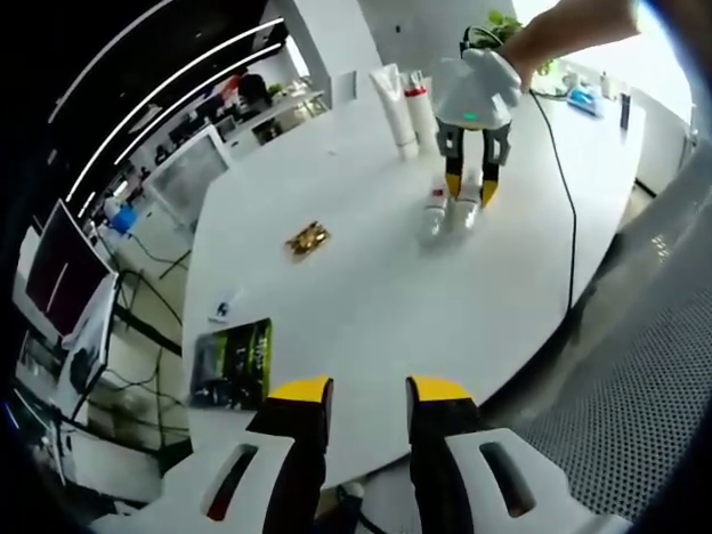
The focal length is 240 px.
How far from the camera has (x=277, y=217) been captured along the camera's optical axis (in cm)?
44.5

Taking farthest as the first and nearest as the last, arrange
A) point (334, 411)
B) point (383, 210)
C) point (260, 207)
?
1. point (260, 207)
2. point (383, 210)
3. point (334, 411)

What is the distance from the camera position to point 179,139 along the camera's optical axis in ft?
12.252

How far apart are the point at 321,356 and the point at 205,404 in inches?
7.22

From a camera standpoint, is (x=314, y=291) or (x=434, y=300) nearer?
(x=434, y=300)

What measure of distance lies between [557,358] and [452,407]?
163 mm

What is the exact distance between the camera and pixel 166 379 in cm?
124.6

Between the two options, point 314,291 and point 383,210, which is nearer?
point 314,291

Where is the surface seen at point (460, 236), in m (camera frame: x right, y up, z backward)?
(0.125, 0.036, -0.270)

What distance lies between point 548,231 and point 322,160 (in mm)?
510

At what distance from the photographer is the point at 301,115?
12.111 ft

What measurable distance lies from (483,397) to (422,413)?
0.421 feet

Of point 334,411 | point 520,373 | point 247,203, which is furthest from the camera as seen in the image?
point 247,203

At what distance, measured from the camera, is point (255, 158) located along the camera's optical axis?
2.818 ft

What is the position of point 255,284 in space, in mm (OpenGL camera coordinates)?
(-152, -26, -342)

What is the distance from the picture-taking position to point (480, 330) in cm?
19.6

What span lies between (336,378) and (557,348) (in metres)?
0.214

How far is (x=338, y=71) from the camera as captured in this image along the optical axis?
2.057m

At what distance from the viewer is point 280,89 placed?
4.121 metres

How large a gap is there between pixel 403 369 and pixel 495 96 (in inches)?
9.82

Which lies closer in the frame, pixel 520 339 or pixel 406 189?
pixel 520 339

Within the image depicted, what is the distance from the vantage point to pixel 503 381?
0.160 m

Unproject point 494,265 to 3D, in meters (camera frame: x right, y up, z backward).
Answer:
(0.149, 0.002, -0.231)
